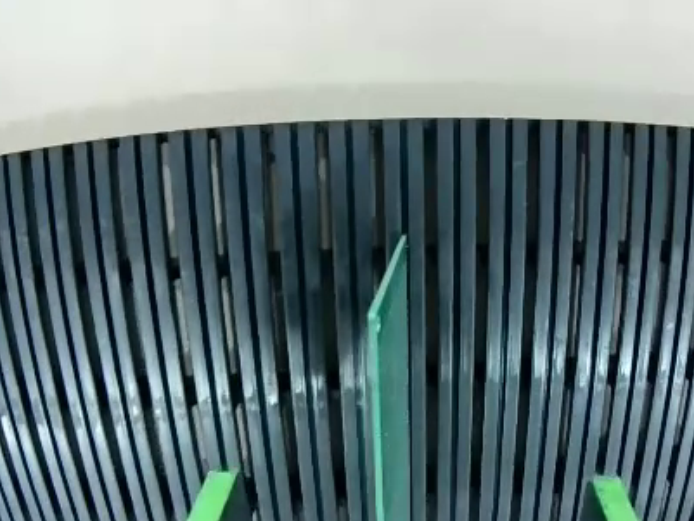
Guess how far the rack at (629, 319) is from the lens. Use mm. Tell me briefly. Close to 192 millimeters.
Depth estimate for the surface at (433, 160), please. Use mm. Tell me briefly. About 184 millimeters.
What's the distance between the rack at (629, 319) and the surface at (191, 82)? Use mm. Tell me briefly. I get 166 millimeters.
